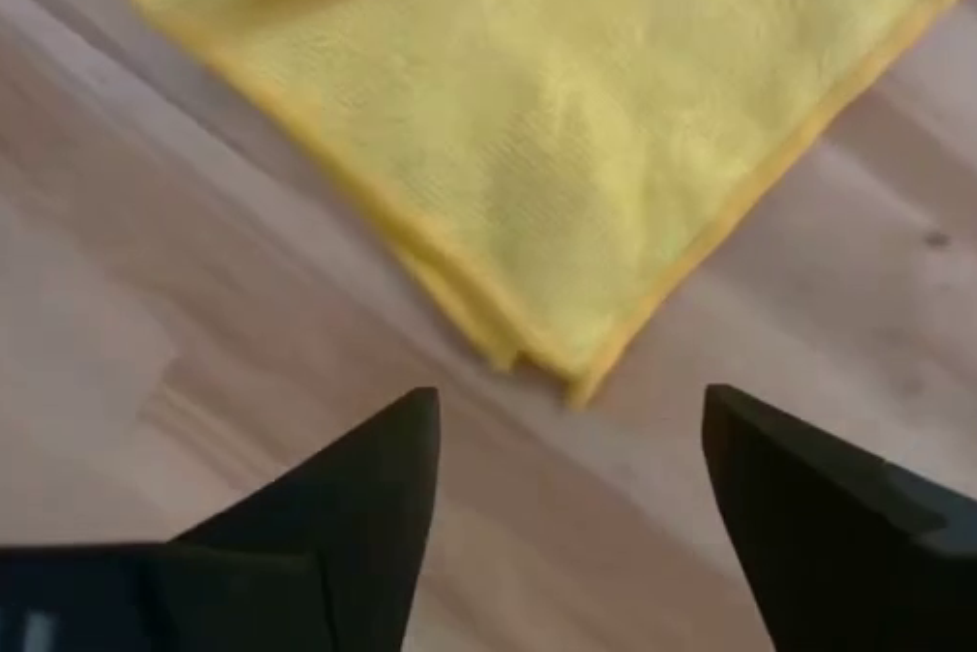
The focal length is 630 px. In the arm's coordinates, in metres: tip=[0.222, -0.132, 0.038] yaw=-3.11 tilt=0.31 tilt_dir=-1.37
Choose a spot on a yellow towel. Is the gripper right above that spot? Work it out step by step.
Yellow towel: at (556, 107)
Spot straight below the gripper: (568, 367)
Error right in the image ≈ -0.004 m
Error up in the image ≈ 0.063 m
Image right, in the arm's axes = (cos(yaw), sin(yaw)) = (cos(-3.11), sin(-3.11)) = (-1.000, -0.032)
Image up, in the arm's axes = (-sin(yaw), cos(yaw)) = (0.032, -1.000)
Move = error right × image right + error up × image up = -0.004 × (-1.000, -0.032) + 0.063 × (0.032, -1.000) = (0.006, -0.063) m
Target = tip + move = (0.222, -0.132) + (0.006, -0.063) = (0.228, -0.195) m
Distance to move = √(0.006² + (-0.063)²) = 0.063 m
Lined up (within 0.02 m)? 0.063 ≥ 0.02, so no
